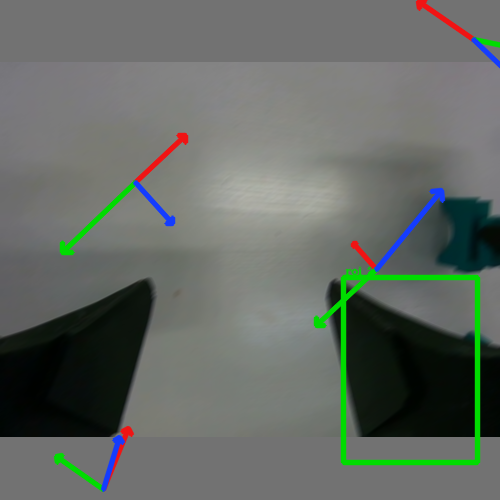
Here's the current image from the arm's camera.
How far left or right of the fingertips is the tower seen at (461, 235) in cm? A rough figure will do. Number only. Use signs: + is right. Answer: 23
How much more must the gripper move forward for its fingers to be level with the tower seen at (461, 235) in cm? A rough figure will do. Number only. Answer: 14
